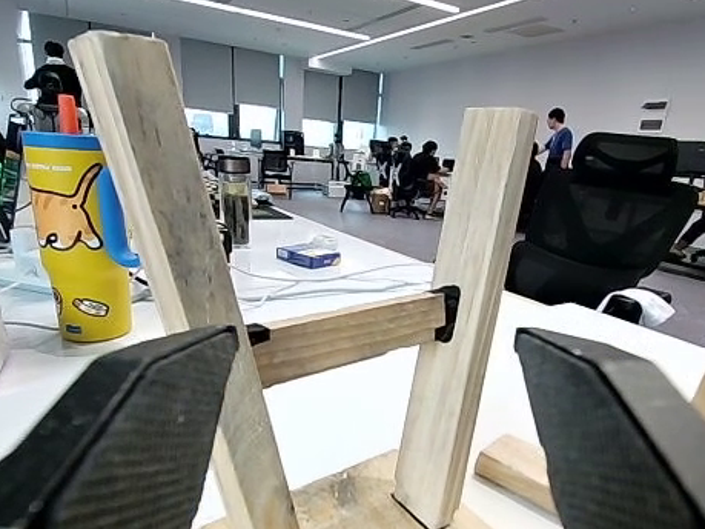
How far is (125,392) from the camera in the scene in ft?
0.212

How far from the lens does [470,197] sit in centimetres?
23.5

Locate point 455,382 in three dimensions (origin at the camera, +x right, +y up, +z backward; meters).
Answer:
(0.053, -0.060, -0.231)

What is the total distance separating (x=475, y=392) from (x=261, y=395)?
12.1cm

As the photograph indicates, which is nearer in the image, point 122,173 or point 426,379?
point 122,173

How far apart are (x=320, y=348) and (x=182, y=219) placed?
76 millimetres

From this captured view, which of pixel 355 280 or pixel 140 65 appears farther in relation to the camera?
pixel 355 280

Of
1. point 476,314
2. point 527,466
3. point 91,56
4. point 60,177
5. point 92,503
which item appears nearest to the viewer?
point 92,503

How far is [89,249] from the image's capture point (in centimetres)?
48.4

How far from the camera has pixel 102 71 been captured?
0.134m

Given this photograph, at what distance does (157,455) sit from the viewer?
0.069 m

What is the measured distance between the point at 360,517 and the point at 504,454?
127 mm

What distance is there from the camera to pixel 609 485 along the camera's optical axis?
6.2cm

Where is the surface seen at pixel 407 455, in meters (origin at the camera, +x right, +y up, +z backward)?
(0.031, -0.107, -0.251)

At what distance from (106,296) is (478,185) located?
43.0 centimetres

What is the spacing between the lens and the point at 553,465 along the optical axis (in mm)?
79

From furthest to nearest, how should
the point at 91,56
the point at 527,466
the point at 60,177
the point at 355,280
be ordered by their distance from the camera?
1. the point at 355,280
2. the point at 60,177
3. the point at 527,466
4. the point at 91,56

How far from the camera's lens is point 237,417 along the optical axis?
15.4 cm

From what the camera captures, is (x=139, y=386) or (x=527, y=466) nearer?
(x=139, y=386)

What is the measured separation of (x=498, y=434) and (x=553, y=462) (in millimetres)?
317

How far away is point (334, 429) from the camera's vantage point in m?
0.362

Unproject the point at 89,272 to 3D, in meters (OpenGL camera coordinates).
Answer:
(-0.269, -0.010, -0.490)
